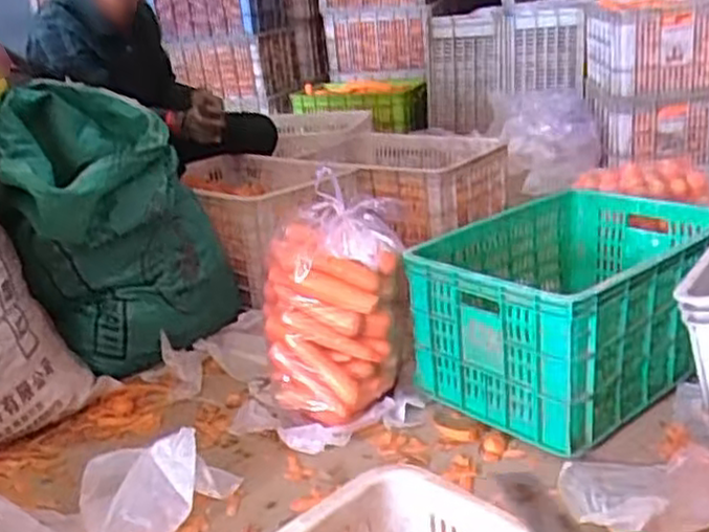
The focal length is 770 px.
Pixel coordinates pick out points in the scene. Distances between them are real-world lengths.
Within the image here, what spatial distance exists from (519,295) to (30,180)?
816mm

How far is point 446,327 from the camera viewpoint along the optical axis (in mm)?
1247

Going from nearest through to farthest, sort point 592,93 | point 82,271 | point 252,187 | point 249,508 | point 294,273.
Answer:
point 249,508
point 294,273
point 82,271
point 252,187
point 592,93

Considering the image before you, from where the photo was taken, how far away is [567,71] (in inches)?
106.70

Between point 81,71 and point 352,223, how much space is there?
3.350 ft

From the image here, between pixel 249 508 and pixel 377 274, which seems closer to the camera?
pixel 249 508

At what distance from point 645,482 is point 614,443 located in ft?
0.314

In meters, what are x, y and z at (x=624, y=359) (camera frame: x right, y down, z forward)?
(0.410, 0.142, 1.174)

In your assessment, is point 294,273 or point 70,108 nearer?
point 294,273

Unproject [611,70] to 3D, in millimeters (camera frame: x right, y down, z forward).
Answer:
(776, -591, 2343)

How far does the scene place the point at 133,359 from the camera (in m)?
1.489

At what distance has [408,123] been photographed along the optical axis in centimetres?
292.6

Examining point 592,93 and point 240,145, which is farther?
point 592,93

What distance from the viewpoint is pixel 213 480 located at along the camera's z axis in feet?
3.769

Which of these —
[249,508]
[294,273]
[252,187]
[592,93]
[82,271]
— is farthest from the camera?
[592,93]

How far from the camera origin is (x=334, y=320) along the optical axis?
4.070 feet

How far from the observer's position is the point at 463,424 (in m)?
1.240

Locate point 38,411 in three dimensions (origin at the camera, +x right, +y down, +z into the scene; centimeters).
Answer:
(-54.6, 25.0, 133.3)

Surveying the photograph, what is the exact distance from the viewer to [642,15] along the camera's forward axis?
226.2 cm

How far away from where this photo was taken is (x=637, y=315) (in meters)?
1.148

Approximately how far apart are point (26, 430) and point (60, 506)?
0.232 m

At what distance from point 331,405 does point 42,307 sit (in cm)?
60.3

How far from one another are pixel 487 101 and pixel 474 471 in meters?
1.933
